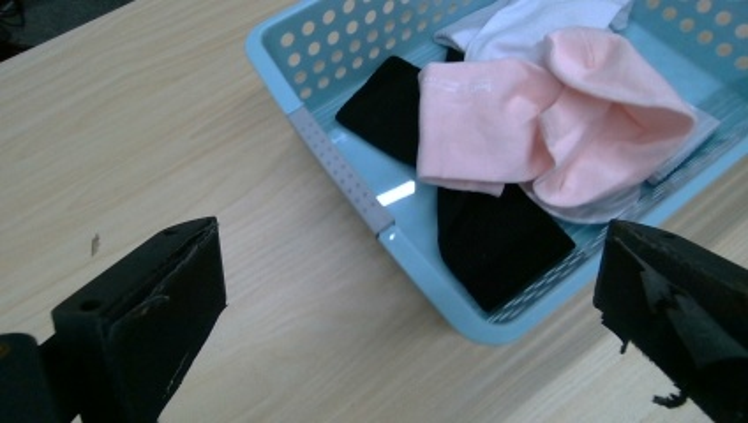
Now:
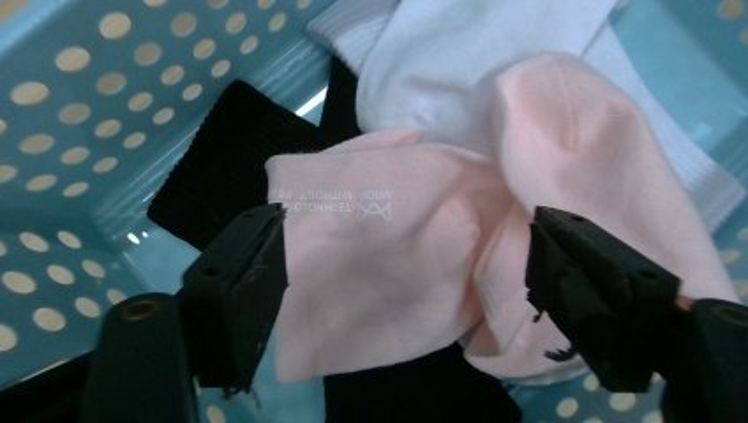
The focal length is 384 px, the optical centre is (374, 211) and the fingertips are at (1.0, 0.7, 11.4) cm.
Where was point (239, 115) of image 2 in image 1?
[394, 70]
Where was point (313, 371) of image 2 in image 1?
[440, 174]
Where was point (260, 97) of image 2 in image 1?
[407, 63]
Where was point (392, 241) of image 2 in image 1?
[491, 101]
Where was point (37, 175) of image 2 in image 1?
[301, 71]
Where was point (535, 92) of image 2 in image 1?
[568, 38]
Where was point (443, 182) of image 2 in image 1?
[518, 77]
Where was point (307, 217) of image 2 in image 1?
[442, 91]
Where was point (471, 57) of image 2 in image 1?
[532, 34]
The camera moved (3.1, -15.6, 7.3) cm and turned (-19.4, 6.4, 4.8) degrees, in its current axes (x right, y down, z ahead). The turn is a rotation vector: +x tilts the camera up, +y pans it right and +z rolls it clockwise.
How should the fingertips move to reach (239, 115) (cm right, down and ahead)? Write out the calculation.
In image 1: (394, 70)
Lens distortion: small
Without the rotation = (394, 70) rotated by (19.4, -6.4, -4.8) degrees = (330, -106)
Parallax in y = -106 - 115 = -221 px
Pixels from centre = -106 - 211 = -317 px
Depth = (focal length * move down - pixels from centre * move ahead) / parallax = (384 * (-15.6) - (-317) * 7.3) / (-221) = (-5990.4 - (-2314.1)) / (-221) = -3676.3 / (-221) = 16.6 cm
Right of the camera = (x - centre x) * depth / focal length = (239 - 374) * 16.6 / 384 = -5.8 cm
Down from the camera = (y - centre y) * depth / focal length = (115 - 211) * 16.6 / 384 = -4.2 cm
From the fingertips = (right, down, depth) - fingertips = (-5.8, -4.2, 16.6) - (1.0, 0.7, 11.4) = (-6.8, -4.9, 5.2) cm
Between the fingers? no
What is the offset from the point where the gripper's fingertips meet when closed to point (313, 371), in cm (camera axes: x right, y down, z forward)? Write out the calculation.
In image 1: (440, 174)
Lens distortion: small
Without the rotation = (440, 174) rotated by (19.4, -6.4, -4.8) degrees = (391, 30)
Parallax in y = 30 - 371 = -341 px
Pixels from centre = 30 - 211 = -181 px
Depth = (focal length * move down - pixels from centre * move ahead) / parallax = (384 * (-15.6) - (-181) * 7.3) / (-341) = (-5990.4 - (-1321.3)) / (-341) = -4669.1 / (-341) = 13.7 cm
Right of the camera = (x - centre x) * depth / focal length = (313 - 374) * 13.7 / 384 = -2.2 cm
Down from the camera = (y - centre y) * depth / focal length = (371 - 211) * 13.7 / 384 = 5.7 cm
From the fingertips = (right, down, depth) - fingertips = (-2.2, 5.7, 13.7) - (1.0, 0.7, 11.4) = (-3.2, 5.0, 2.3) cm
Between the fingers? no
